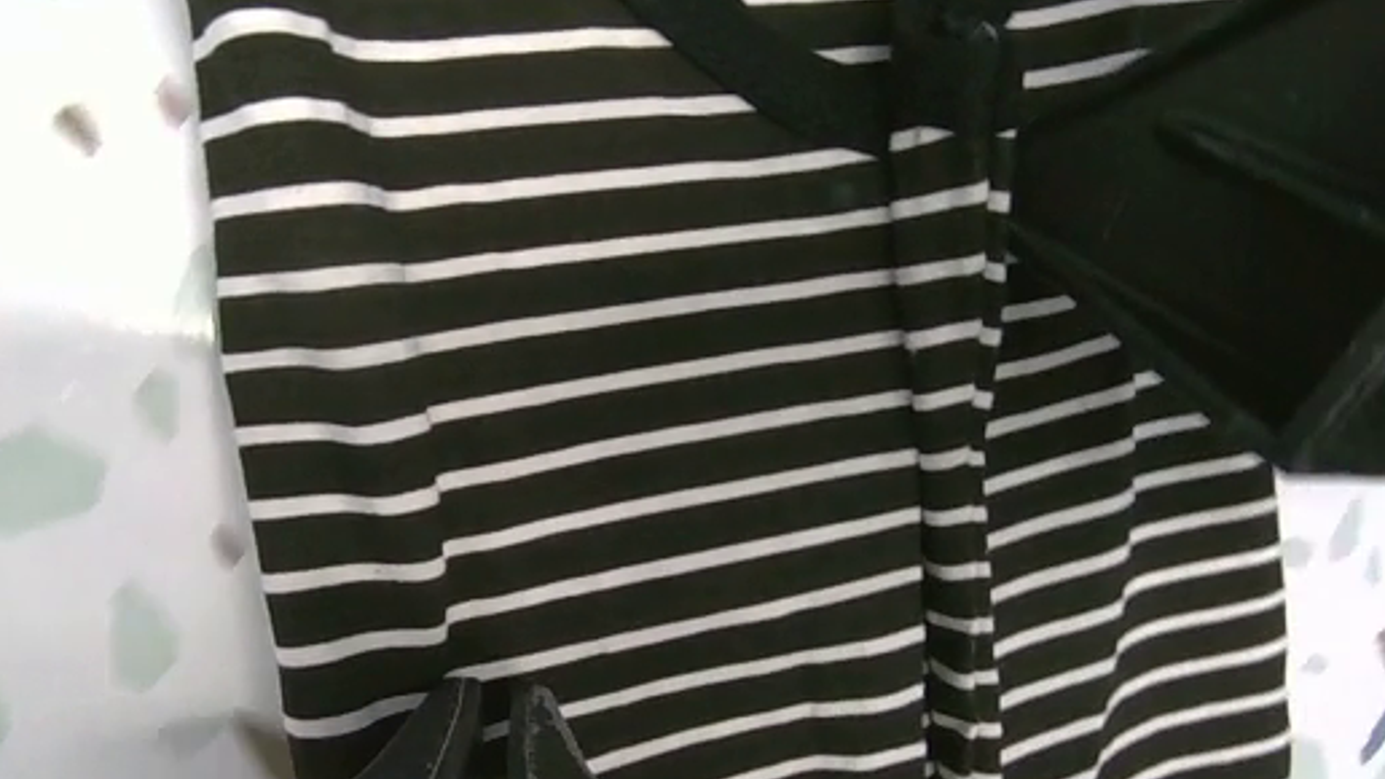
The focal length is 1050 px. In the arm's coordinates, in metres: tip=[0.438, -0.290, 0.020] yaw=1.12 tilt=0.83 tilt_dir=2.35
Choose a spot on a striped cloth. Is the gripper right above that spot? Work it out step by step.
Striped cloth: pixel (669, 409)
Spot straight below the gripper: (493, 705)
Offset right in the picture ~ 0.027 m
Offset up in the picture ~ 0.042 m
Picture right, in the arm's axes = (cos(yaw), sin(yaw)) = (cos(1.12), sin(1.12)) = (0.436, 0.900)
Picture up, in the arm's axes = (-sin(yaw), cos(yaw)) = (-0.900, 0.436)
Move = offset right * picture right + offset up * picture up = 0.027 * (0.436, 0.900) + 0.042 * (-0.900, 0.436) = (-0.026, 0.043) m
Goal = tip + move = (0.438, -0.290) + (-0.026, 0.043) = (0.412, -0.247) m
Length of the move = sqrt((-0.026)**2 + 0.043**2) = 0.050 m
Lined up (within 0.02 m)? 0.050 >= 0.02, so no
